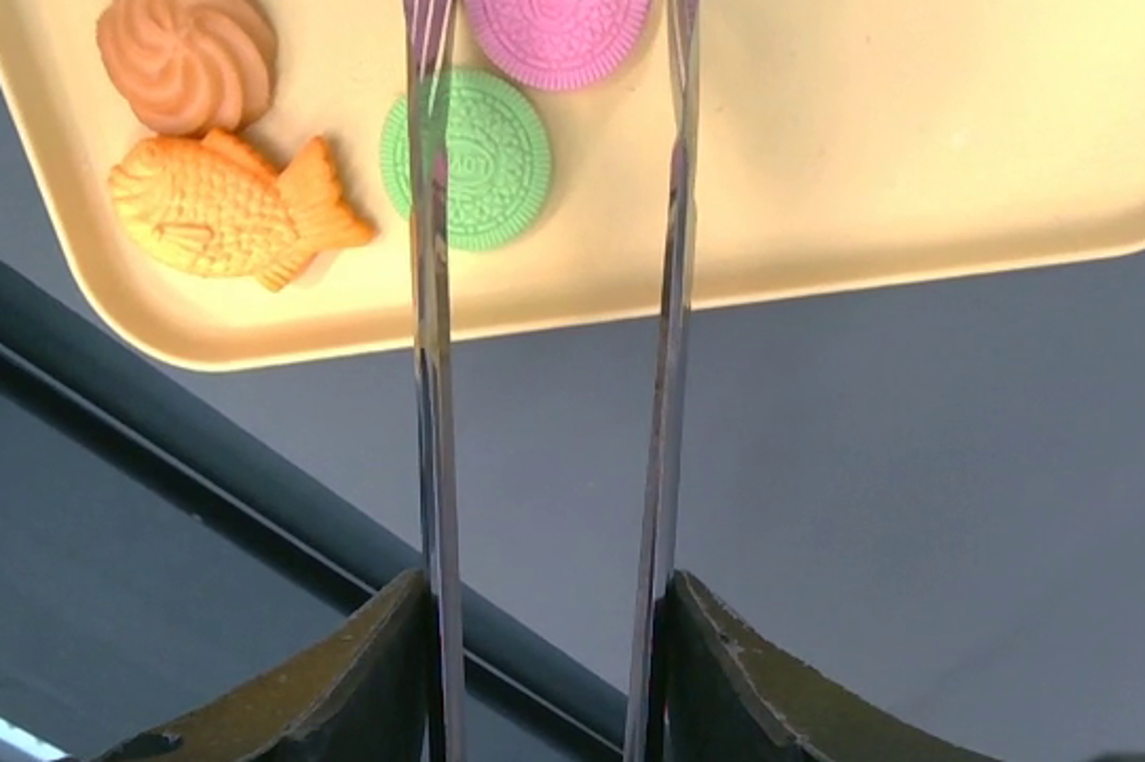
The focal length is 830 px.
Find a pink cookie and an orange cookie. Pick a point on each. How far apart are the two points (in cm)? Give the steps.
Pink cookie: pixel (556, 24), depth ≈ 19.7 cm
Orange cookie: pixel (210, 207), depth ≈ 20.6 cm
Difference across the image ≈ 9.6 cm
Depth difference = 20.6 − 19.7 = 0.9 cm
Distance = √(difference across the image² + depth difference²) = √(9.6² + 0.9²) = 9.6 cm
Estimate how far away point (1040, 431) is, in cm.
24.8
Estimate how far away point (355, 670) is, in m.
0.10
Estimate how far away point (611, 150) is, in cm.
21.5
